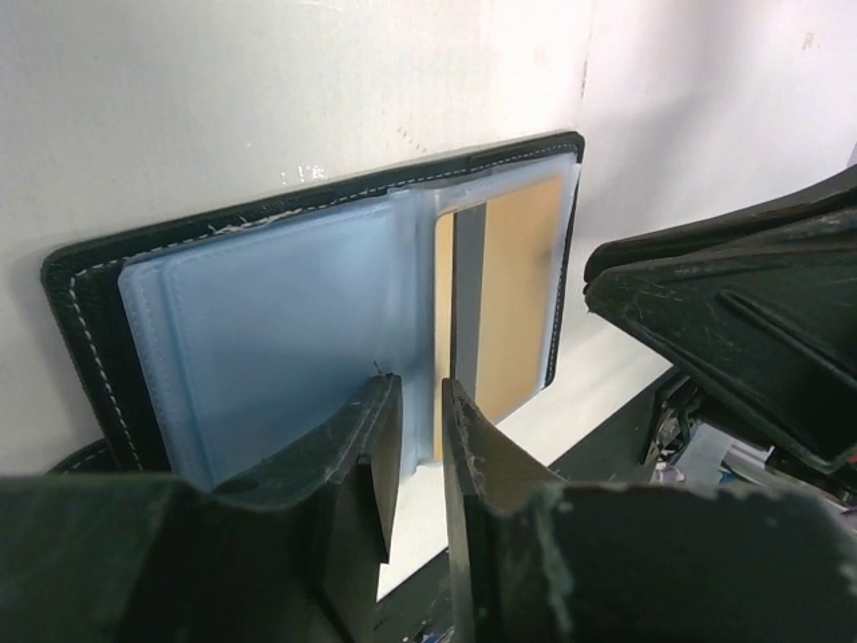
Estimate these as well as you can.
**Question:** For the card holder at pixel (236, 331), what's the left/right correction for the gripper, in mm?
**Answer:** 37 mm to the left or so.

**Question:** distance gripper fingertips→the gold credit card, in mm?
**Answer:** It's 42 mm.

**Question:** What distance separates the card holder at pixel (236, 331) from the camera, in mm?
**Answer:** That's 113 mm.

